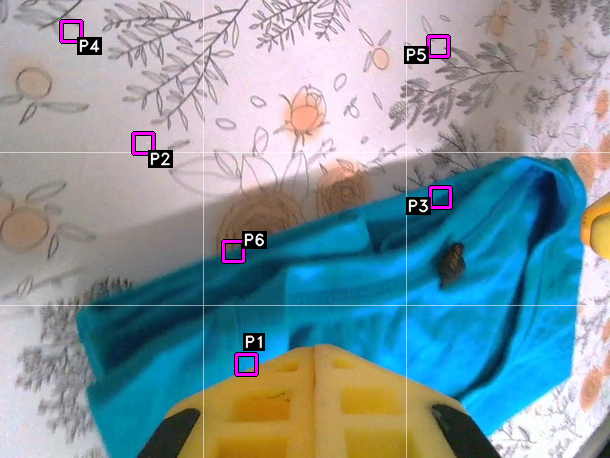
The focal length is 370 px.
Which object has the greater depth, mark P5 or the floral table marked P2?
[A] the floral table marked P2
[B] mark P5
[B]
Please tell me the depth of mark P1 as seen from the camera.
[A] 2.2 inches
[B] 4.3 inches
[B]
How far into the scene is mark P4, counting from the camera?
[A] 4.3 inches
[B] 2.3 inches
[A]
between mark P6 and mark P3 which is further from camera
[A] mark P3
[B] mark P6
[A]
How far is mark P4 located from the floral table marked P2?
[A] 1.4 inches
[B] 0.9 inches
[A]
